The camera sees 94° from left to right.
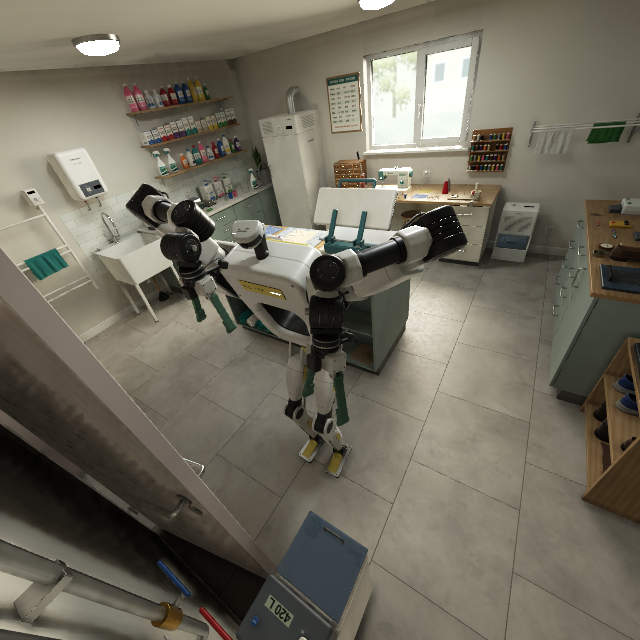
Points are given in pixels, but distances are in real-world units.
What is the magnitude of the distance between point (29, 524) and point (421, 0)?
4237 mm

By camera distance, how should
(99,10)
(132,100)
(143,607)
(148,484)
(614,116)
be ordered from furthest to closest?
1. (132,100)
2. (614,116)
3. (99,10)
4. (148,484)
5. (143,607)

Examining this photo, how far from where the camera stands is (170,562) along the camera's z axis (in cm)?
140.2

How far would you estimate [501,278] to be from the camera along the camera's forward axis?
3.301 metres

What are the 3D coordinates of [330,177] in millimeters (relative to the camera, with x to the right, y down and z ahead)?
(158, -2147, 4472)

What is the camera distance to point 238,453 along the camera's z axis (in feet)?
6.923

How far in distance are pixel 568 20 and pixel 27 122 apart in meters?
4.810

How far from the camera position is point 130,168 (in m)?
3.484

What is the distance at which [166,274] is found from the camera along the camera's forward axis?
13.057 ft

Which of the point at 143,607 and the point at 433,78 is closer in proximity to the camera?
the point at 143,607

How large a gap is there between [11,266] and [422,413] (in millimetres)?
2222

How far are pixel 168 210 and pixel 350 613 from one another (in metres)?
1.490

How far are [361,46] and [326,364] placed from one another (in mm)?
4175

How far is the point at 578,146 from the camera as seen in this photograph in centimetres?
288.9

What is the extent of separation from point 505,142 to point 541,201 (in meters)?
0.762

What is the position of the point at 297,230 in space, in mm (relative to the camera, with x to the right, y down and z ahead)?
(-217, -865, 2869)

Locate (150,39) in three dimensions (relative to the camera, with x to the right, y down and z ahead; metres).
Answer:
(-1.346, -2.228, 2.359)

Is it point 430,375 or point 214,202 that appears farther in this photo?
point 214,202

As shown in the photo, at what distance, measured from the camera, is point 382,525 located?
1.649 m

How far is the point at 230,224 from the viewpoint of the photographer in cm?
416.1

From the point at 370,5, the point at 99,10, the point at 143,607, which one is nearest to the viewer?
the point at 143,607

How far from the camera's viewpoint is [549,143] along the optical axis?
2.690 m

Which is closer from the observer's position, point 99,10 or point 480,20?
point 99,10
